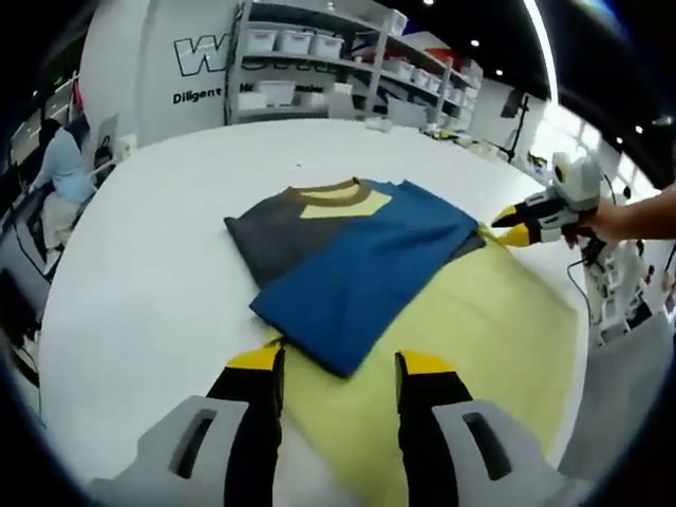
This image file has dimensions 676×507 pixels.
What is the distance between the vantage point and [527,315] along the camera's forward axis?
19.1cm

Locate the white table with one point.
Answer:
(148, 285)

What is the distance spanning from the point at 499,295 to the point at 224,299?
28.3 centimetres

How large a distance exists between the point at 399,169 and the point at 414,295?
36.6cm

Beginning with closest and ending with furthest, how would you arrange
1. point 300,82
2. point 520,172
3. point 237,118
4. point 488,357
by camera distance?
point 488,357 < point 520,172 < point 237,118 < point 300,82

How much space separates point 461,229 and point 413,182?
0.181 metres

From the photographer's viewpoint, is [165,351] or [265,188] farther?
[265,188]

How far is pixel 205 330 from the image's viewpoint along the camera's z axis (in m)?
0.140

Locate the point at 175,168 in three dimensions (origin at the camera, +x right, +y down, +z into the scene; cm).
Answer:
(-35.8, -18.1, 35.9)

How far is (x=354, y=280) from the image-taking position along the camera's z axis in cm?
19.1

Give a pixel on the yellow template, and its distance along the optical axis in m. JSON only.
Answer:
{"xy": [475, 338], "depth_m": 0.166}

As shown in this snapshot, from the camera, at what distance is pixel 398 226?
0.857ft

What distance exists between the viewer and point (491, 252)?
274 millimetres

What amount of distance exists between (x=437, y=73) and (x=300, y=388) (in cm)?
452.4

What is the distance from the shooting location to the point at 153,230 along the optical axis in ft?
0.689

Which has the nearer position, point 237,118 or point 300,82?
point 237,118

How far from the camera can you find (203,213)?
9.78 inches

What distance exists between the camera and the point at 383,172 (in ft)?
1.437

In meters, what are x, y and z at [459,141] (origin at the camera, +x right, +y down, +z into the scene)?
(0.754, -0.714, 1.164)
